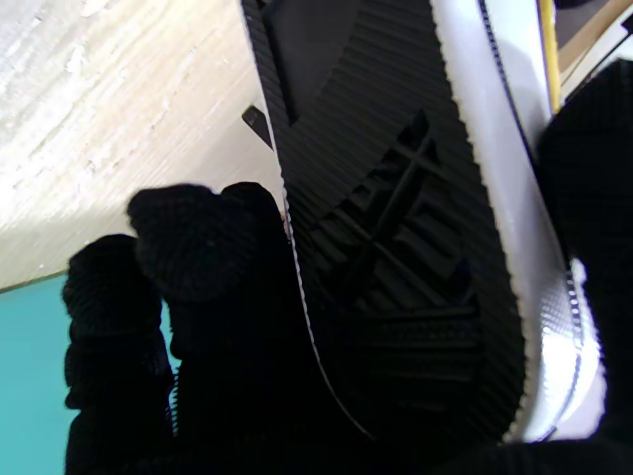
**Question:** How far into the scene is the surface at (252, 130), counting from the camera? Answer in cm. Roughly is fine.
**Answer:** Roughly 34 cm from the viewpoint.

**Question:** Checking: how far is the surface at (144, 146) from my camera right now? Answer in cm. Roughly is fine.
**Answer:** The camera is 25 cm from the surface at (144, 146).

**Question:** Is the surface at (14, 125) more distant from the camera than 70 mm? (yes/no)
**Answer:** yes

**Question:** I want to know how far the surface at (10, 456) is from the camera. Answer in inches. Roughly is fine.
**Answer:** 7 in from the camera.

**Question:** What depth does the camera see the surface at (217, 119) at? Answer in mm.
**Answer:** Approximately 286 mm.

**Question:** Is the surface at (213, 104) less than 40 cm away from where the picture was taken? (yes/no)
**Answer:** yes

